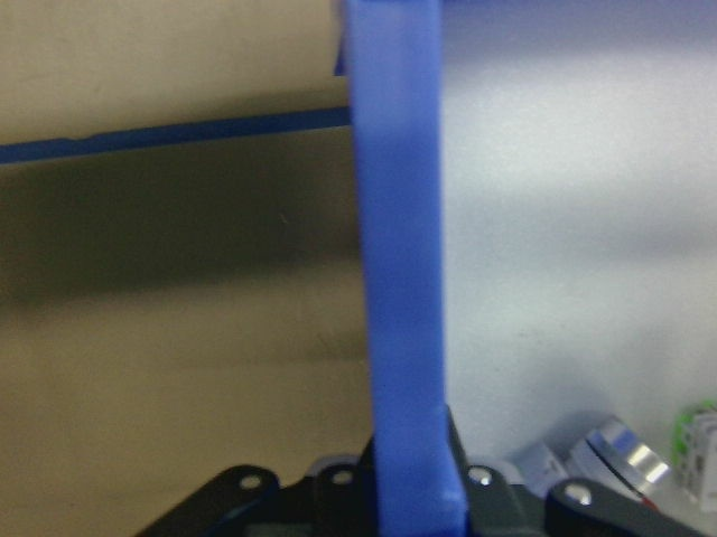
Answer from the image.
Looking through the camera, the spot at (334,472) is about 11.4 centimeters away.
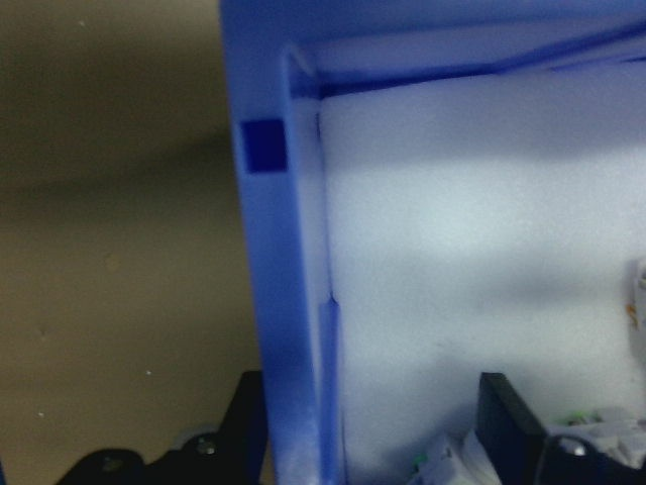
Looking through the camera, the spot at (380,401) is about 21.7 centimeters away.
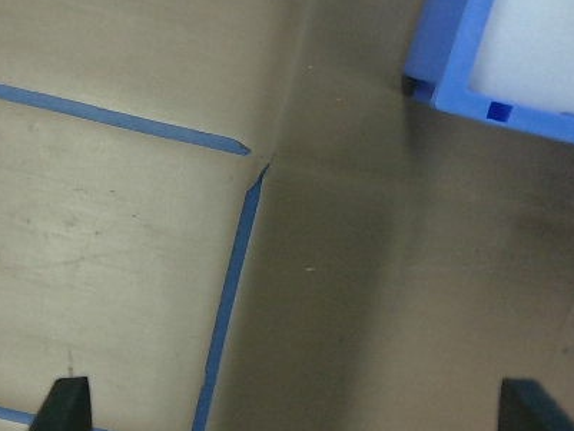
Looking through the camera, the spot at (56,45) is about 43.1 centimeters away.
